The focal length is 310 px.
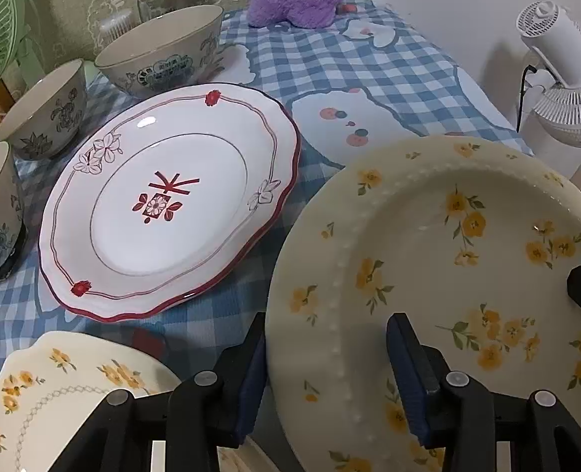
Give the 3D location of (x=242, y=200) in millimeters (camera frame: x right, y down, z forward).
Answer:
(-27, -19, 170)

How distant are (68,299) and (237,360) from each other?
0.104 m

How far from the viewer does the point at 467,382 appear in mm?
66

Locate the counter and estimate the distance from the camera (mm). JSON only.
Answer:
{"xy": [366, 80], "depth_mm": 246}

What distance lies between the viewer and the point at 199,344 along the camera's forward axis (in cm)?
14.0

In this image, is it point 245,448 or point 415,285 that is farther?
point 415,285

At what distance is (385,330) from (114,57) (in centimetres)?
32.1

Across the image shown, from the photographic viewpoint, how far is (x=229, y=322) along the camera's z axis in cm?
14.4

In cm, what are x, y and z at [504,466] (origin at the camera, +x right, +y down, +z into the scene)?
(8.3, 9.5, 7.6)

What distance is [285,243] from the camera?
0.125 metres

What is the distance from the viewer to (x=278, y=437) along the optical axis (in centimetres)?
11.3

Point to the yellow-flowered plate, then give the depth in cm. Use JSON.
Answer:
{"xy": [451, 271], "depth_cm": 13.6}

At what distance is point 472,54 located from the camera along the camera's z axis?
47.9 centimetres

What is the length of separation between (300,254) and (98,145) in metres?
0.185

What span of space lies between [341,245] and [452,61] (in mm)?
265

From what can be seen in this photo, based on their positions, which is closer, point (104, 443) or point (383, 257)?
point (104, 443)

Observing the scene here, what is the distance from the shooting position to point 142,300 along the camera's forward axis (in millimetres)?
123

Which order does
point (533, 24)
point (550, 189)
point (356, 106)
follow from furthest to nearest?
point (533, 24)
point (356, 106)
point (550, 189)

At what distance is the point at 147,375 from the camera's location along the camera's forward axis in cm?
10.1
